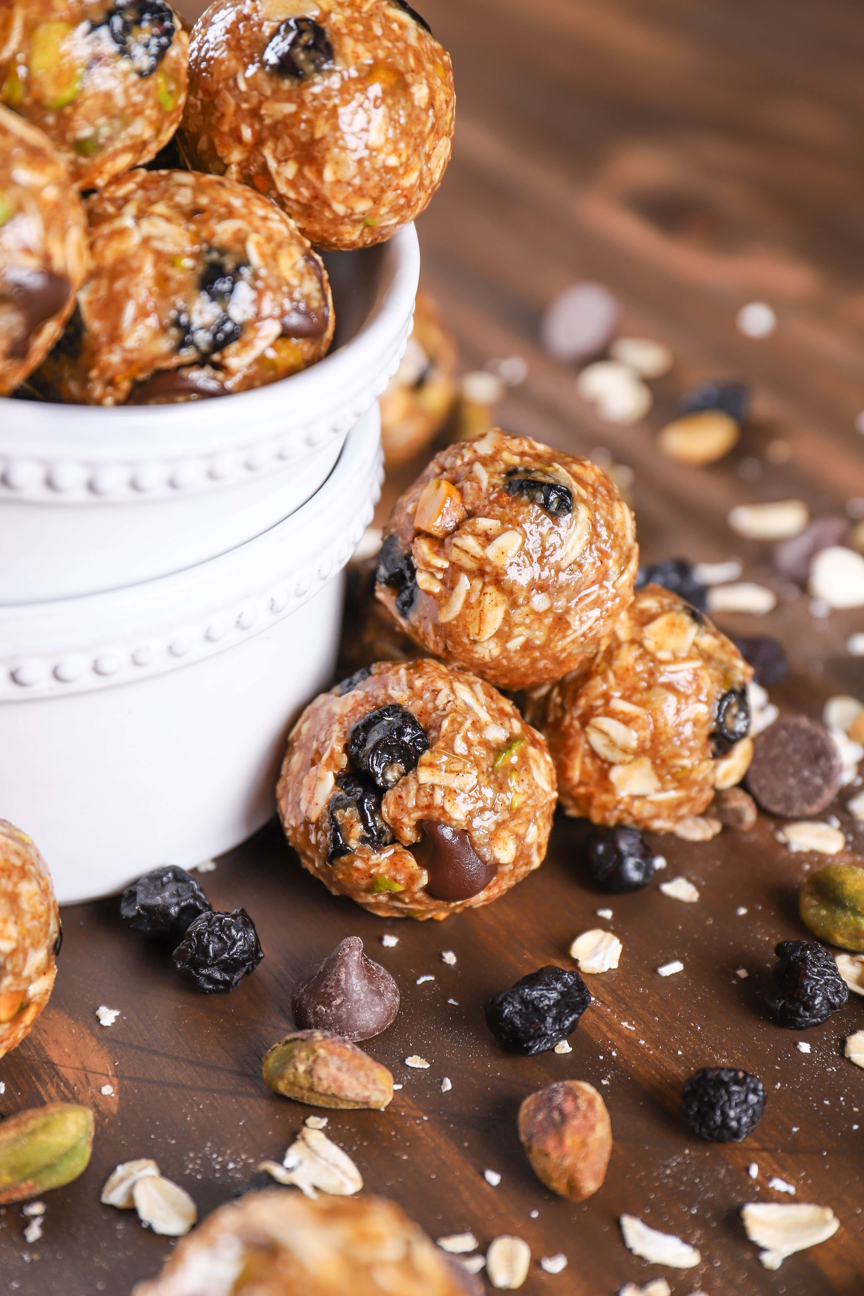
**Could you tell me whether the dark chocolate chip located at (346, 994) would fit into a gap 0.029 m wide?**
yes

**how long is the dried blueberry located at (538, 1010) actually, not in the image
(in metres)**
0.013 m

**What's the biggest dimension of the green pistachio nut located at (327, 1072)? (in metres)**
0.016 m

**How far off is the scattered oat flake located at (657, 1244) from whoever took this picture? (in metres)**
0.229 m

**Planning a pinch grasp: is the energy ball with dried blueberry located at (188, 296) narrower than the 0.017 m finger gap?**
no

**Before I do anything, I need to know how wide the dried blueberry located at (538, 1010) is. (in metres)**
0.009 m

